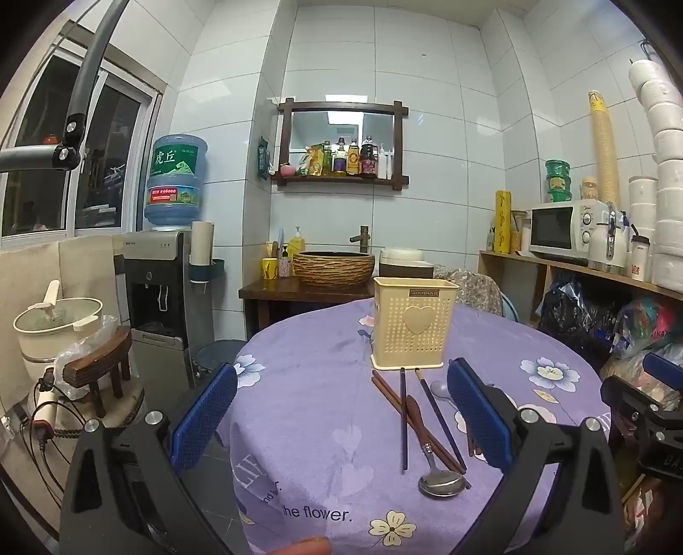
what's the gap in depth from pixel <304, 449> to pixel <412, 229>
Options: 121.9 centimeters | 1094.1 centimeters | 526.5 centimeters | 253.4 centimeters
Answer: 121.9 centimeters
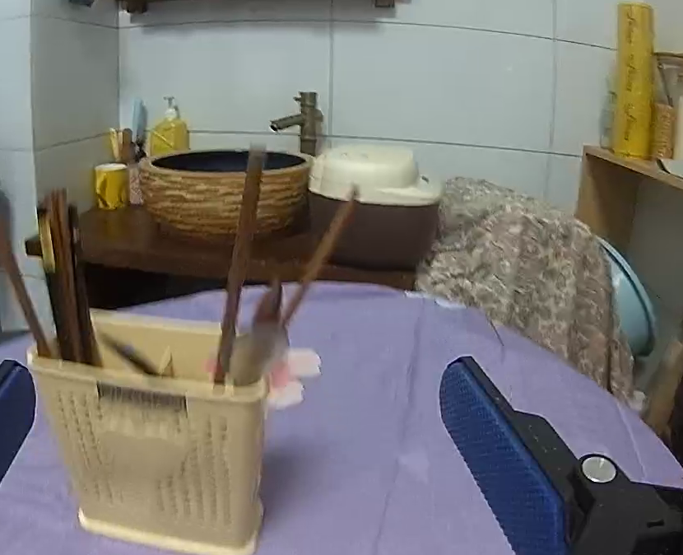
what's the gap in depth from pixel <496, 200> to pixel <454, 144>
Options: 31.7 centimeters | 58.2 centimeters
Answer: 31.7 centimeters
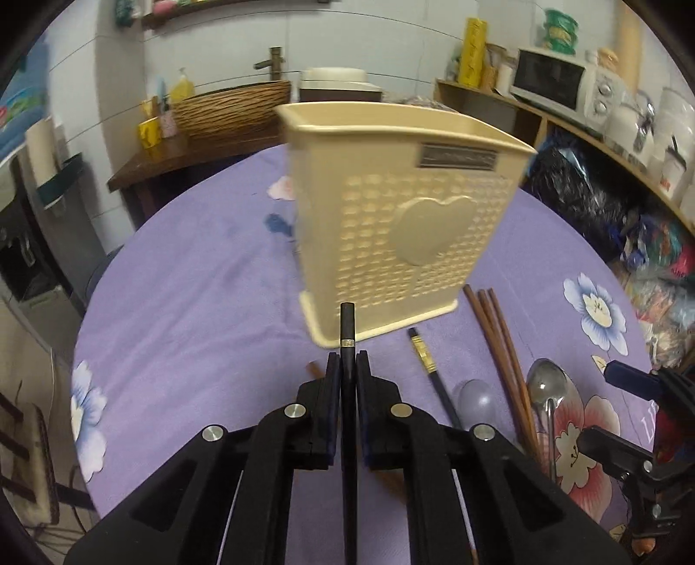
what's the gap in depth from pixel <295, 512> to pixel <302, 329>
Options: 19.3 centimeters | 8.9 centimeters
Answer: 8.9 centimeters
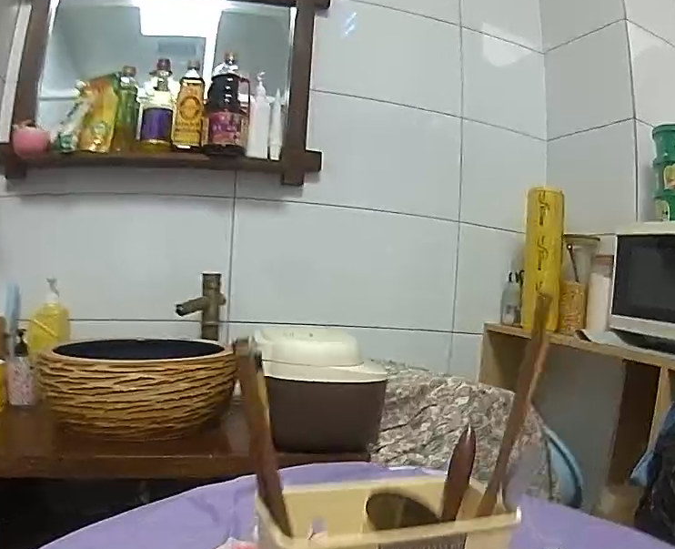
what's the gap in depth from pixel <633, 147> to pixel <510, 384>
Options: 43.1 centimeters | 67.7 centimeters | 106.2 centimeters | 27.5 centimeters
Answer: 27.5 centimeters
